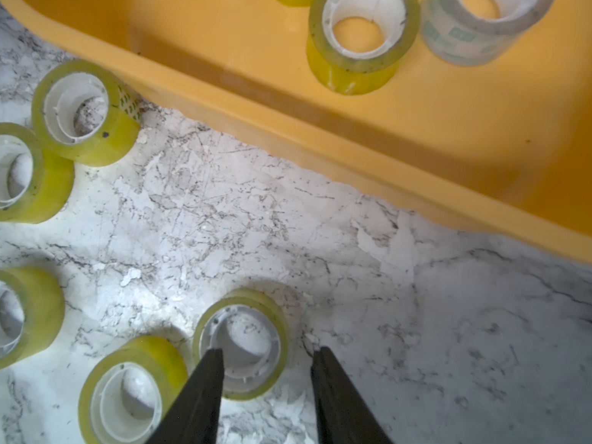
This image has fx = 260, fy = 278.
Input: To reach the shallow yellow-orange plastic storage tub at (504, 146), how far do I go left or right, up or down, forward or back (millimeters)? Number only. Positive means right and down and forward.
Output: (113, -63, 64)
Input: Along the approach vector, what's the offset from the TCP to the tape roll at (8, 303) (millimeters)? Number only.
Output: 46
Input: If you want to line up with the tape roll at (8, 303), is it a left or a right move?
Output: left
